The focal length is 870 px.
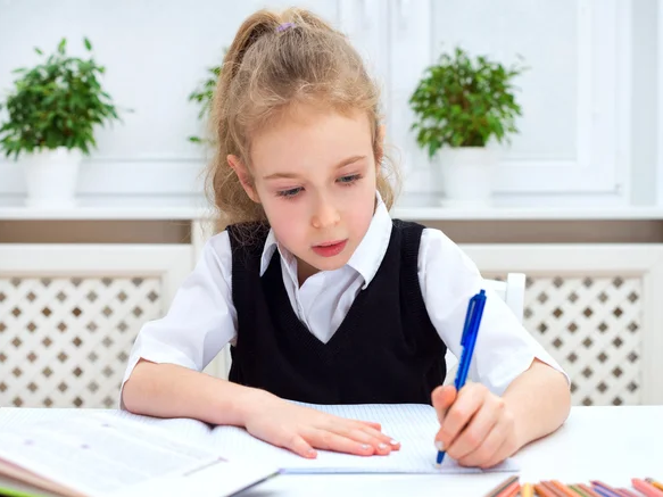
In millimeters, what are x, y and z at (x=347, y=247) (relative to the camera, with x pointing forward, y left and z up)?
(1053, -19, 1)

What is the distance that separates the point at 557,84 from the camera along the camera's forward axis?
2.34 meters

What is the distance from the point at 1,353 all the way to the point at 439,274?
149 cm

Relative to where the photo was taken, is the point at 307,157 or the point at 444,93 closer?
the point at 307,157

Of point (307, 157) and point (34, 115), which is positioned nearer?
point (307, 157)

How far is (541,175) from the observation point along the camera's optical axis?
234 centimetres

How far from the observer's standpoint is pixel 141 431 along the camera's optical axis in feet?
2.33

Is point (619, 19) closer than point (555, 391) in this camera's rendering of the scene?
No

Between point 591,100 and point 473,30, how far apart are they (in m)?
0.37

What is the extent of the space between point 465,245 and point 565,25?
69 cm

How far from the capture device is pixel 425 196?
2328 mm

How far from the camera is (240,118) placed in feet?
3.54

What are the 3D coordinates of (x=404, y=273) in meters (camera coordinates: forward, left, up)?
(1.15, -0.10, -0.03)

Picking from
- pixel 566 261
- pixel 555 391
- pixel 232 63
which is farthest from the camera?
pixel 566 261

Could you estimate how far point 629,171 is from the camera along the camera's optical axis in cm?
235

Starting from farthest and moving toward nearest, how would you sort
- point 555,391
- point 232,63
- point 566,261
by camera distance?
point 566,261
point 232,63
point 555,391

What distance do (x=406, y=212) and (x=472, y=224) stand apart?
0.73 ft

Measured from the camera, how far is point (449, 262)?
1101 millimetres

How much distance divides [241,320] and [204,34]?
133 centimetres

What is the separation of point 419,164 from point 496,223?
0.88 ft

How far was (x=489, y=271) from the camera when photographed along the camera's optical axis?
2.10 metres

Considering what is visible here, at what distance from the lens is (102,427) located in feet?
2.33

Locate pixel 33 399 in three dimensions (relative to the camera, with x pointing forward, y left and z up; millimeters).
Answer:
(2201, 756, -384)
